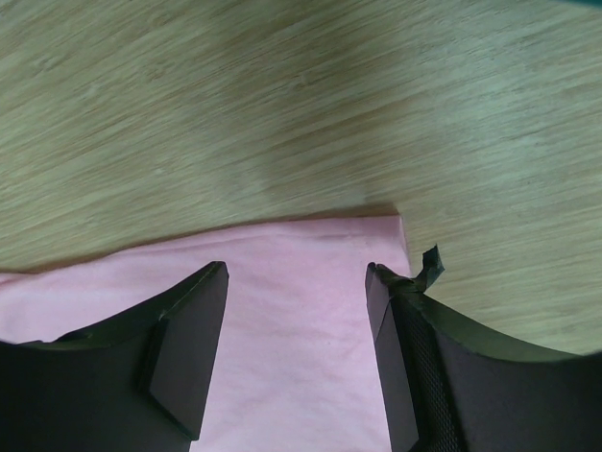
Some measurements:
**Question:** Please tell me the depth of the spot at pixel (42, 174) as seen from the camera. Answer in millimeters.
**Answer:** 183

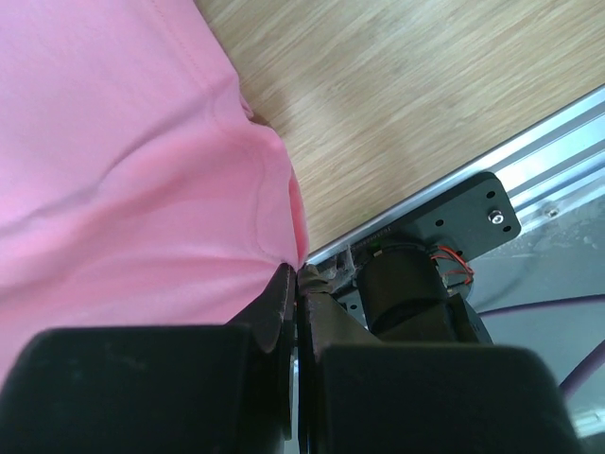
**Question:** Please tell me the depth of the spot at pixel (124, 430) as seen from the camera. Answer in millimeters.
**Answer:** 29

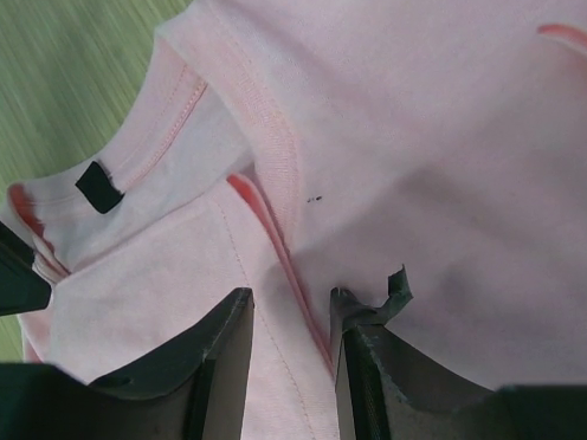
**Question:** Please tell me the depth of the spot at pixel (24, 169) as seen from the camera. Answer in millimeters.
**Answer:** 243

